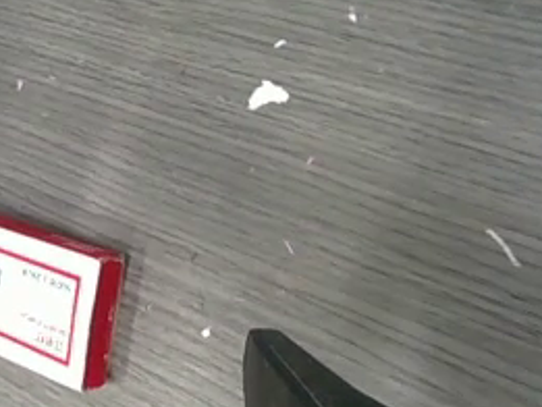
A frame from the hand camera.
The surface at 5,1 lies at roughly 24.3 centimeters from the camera.
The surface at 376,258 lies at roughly 19.5 centimeters from the camera.
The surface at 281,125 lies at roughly 20.4 centimeters from the camera.
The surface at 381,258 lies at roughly 19.4 centimeters from the camera.
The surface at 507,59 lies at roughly 18.1 centimeters from the camera.
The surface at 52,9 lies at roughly 23.4 centimeters from the camera.
